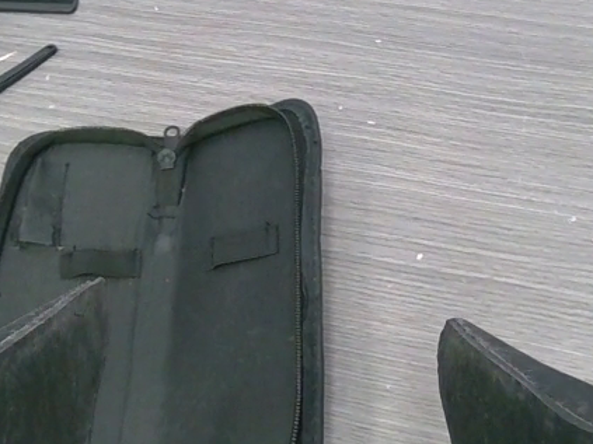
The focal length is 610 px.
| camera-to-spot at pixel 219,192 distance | 0.330 m. |
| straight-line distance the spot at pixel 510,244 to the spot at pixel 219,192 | 0.159 m. |
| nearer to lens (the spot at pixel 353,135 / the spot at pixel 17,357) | The spot at pixel 17,357. |
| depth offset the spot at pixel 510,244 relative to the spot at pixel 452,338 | 0.194 m. |
